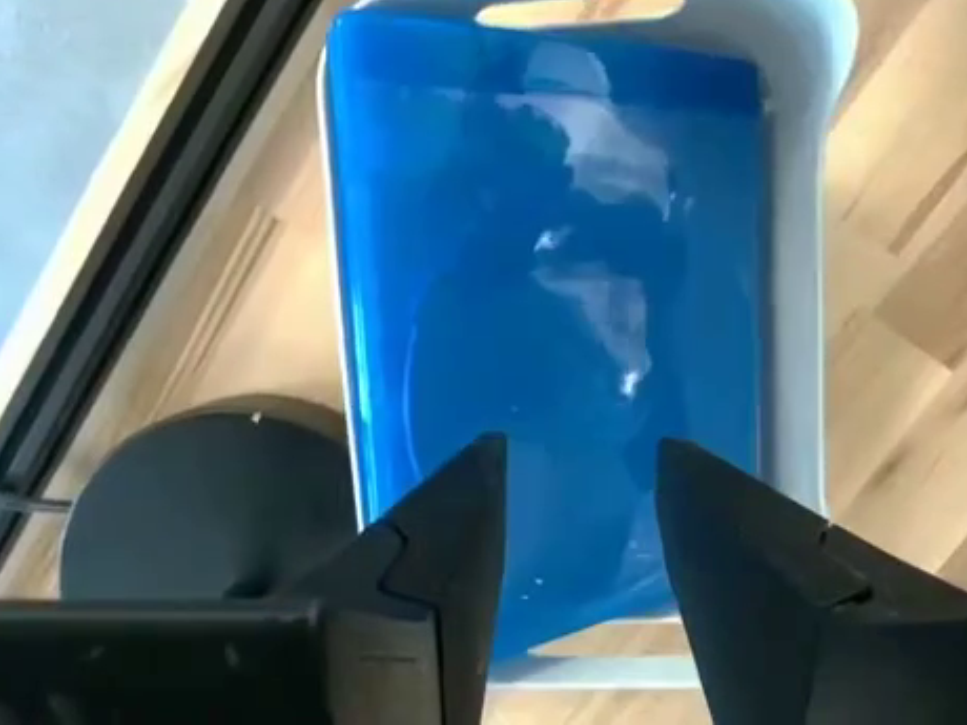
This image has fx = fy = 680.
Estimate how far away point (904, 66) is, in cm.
24.5
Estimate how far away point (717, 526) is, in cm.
8.1
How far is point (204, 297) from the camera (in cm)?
28.0
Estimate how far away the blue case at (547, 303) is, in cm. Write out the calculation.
Real size ≈ 15.2 cm
Opposite edges: (547, 34), (547, 639)
Apparent size = 639 - 34 = 605 px
Distance from the camera = focal length × real size / apparent size = 680 × 15.2 / 605 = 17.1 cm
